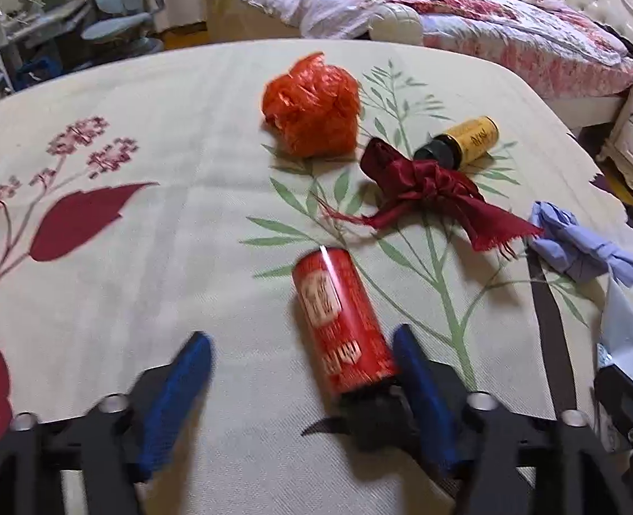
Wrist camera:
Which is more close to camera, the surface at x=70, y=391 or the surface at x=309, y=31? -> The surface at x=70, y=391, I think.
depth of the surface at x=371, y=365
Answer in centimeters. -> It's about 10.1 cm away.
In this picture, how far from the camera is the surface at x=94, y=324? Answer in centimeters. -> 12.2 cm.
